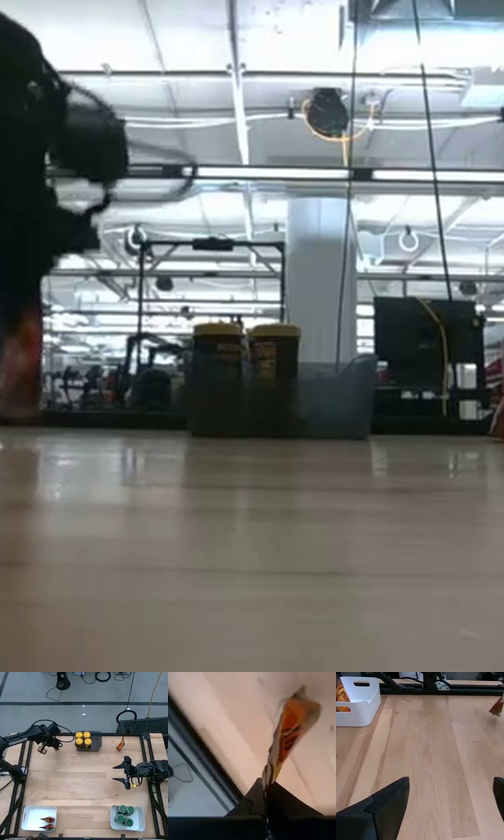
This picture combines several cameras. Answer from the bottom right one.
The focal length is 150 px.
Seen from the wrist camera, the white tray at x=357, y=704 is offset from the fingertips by 229 mm to the left.
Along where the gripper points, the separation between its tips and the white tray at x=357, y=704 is 336 mm.
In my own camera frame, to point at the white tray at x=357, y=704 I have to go up.
